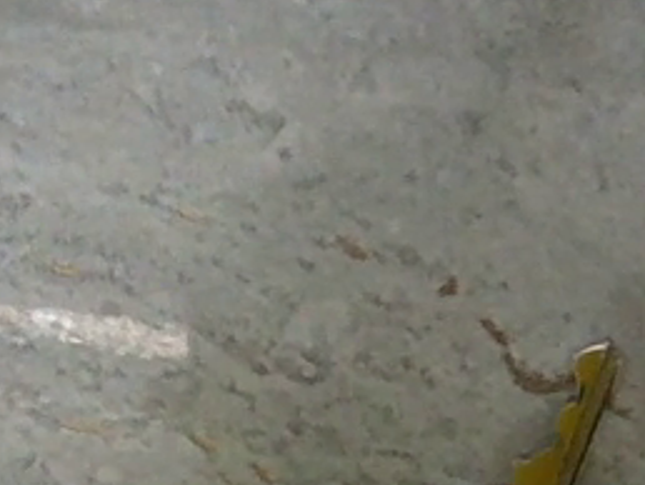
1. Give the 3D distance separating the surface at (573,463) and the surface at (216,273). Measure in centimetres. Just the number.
3.8
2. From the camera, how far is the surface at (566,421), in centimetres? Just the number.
9.1
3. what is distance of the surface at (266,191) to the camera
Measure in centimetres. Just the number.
9.0
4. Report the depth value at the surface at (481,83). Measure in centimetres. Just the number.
8.3
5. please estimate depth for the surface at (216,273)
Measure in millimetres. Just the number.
94
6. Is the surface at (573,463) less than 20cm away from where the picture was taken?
yep
